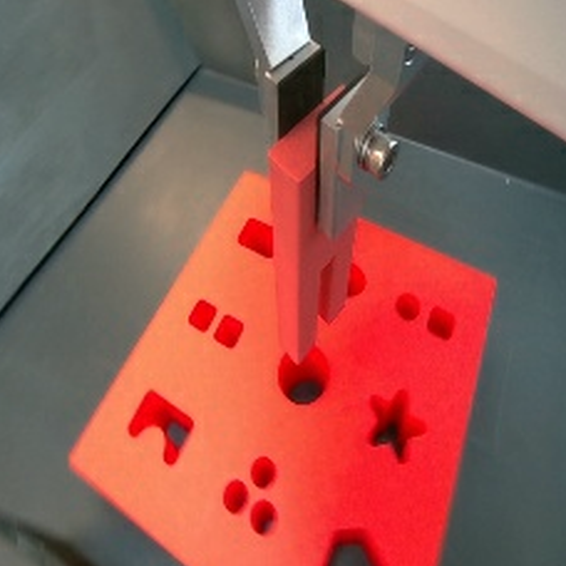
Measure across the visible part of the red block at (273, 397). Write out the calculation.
True size ≈ 22.9 cm
Opposite edges: (139, 340), (454, 475)
Size in pixels = √((454 − 139)² + (475 − 340)²) = 343 px
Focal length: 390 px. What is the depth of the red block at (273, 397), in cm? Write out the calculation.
Distance from the camera = focal length × true size ÷ size in pixels = 390 × 22.9 ÷ 343 = 26.0 cm
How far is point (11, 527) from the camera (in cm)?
22.2
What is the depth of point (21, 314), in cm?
36.8
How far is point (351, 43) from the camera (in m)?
0.418
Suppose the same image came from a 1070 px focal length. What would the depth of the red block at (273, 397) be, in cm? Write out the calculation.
Distance from the camera = focal length × true size ÷ size in pixels = 1070 × 22.9 ÷ 343 = 71.4 cm
